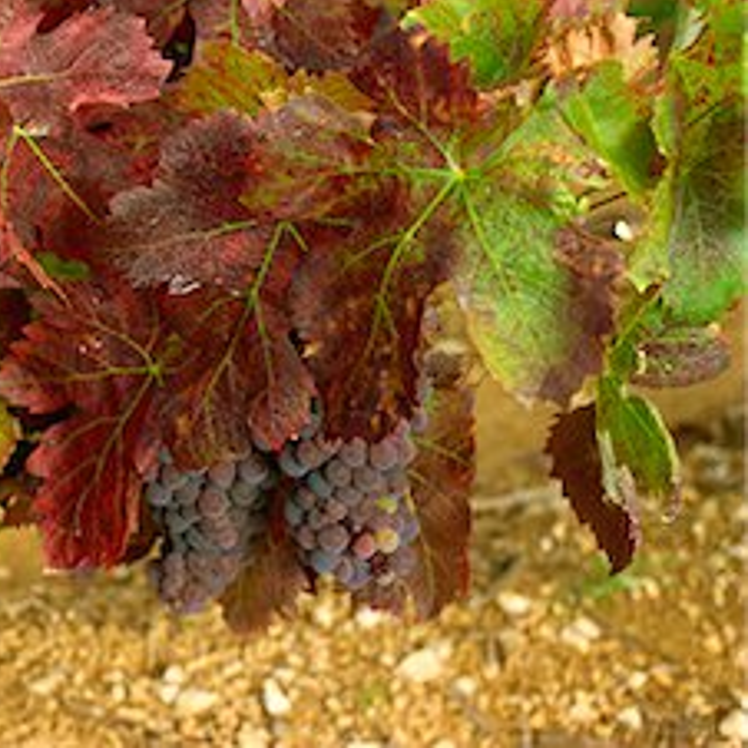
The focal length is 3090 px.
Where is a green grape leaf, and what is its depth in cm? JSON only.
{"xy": [531, 263], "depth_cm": 122.3}
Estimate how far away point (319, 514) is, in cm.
141.4
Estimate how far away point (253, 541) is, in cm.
149.2
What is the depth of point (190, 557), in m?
1.46
